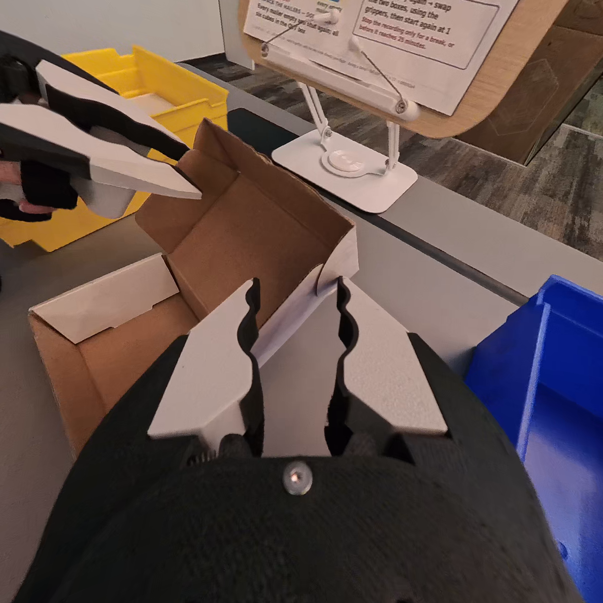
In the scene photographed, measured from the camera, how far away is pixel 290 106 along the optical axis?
2.29m

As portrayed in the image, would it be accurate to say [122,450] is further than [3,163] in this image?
No

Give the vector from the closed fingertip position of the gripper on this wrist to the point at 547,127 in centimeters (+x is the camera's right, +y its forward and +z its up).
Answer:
(175.6, 165.0, 122.8)

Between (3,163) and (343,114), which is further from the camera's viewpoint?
(343,114)

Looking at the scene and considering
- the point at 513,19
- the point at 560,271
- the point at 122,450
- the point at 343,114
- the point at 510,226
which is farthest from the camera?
the point at 343,114

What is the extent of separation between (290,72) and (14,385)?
439 millimetres

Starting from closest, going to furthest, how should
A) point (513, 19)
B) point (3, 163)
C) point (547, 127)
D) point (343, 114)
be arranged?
point (3, 163) → point (513, 19) → point (547, 127) → point (343, 114)

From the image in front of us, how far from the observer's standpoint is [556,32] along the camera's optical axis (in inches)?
60.87

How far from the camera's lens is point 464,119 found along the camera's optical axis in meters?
0.25

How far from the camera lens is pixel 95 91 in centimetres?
16.7

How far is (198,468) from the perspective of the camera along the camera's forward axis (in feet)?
0.17

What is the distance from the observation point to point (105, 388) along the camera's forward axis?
21.4cm

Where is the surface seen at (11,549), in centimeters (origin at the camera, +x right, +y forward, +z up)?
(-18.6, 16.2, -15.9)

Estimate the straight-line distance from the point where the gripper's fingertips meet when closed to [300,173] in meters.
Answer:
0.33

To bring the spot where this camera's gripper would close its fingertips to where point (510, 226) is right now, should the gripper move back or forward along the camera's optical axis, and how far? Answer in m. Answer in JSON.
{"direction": "forward", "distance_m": 0.245}

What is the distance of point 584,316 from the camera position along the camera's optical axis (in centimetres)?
20.1

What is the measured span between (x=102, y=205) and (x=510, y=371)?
0.31 meters

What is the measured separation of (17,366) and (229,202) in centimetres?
23.4

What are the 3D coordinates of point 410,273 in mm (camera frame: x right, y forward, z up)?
(140, 325, 36)

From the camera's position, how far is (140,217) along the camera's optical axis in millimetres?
207

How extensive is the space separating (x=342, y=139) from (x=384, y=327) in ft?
1.67

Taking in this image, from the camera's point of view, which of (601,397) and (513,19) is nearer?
(513,19)

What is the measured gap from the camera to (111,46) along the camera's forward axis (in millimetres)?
2079

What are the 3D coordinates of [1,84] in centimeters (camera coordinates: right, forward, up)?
(-17.1, 14.4, 12.4)

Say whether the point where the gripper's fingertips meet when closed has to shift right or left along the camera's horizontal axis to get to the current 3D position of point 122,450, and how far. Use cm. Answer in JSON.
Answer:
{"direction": "left", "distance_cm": 4.0}

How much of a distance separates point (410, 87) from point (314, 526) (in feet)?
1.15

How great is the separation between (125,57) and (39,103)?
0.34 m
